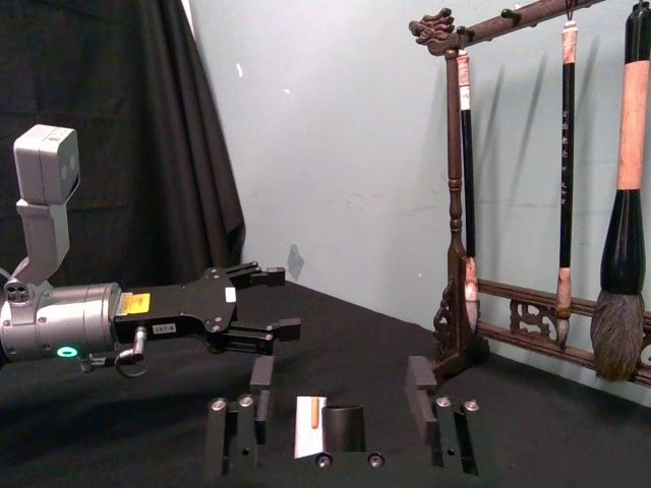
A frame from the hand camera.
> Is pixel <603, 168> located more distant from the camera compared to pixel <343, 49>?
no
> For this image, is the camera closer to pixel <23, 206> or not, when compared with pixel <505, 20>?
yes
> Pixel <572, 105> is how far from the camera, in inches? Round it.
about 11 inches
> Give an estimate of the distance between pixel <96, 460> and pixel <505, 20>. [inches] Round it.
about 20 inches
